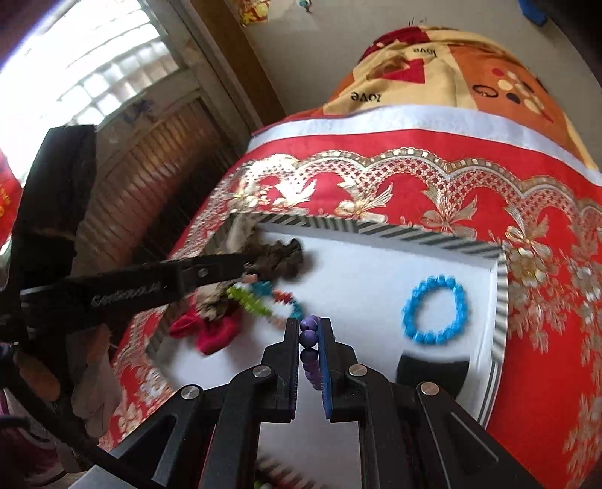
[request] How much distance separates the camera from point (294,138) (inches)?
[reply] ~14 inches.
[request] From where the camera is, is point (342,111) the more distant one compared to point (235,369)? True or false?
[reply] True.
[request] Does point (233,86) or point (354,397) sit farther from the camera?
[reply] Point (233,86).
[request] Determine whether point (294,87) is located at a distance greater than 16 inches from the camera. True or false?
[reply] True.
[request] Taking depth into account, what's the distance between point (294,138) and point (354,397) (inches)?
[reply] ~16 inches.
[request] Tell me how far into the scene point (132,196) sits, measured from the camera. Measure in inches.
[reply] ~16 inches.
